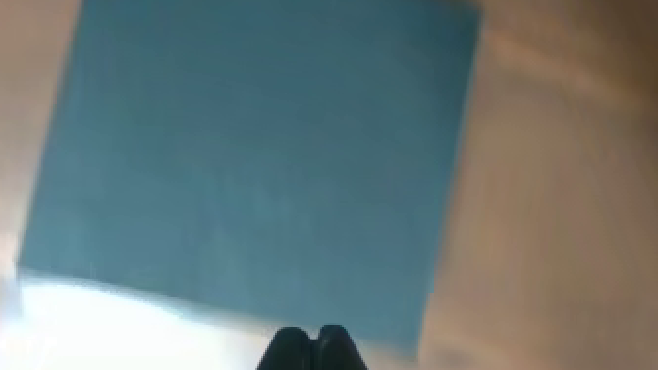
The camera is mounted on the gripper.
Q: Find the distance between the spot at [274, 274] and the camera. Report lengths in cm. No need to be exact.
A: ~32 cm
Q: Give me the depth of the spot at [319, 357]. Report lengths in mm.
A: ~84 mm
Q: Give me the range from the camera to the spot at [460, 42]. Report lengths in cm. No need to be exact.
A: ~33 cm
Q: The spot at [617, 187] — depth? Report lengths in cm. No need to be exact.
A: ~42 cm
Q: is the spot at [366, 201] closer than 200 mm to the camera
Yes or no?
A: no
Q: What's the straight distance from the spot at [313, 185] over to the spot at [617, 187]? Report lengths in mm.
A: ~219 mm
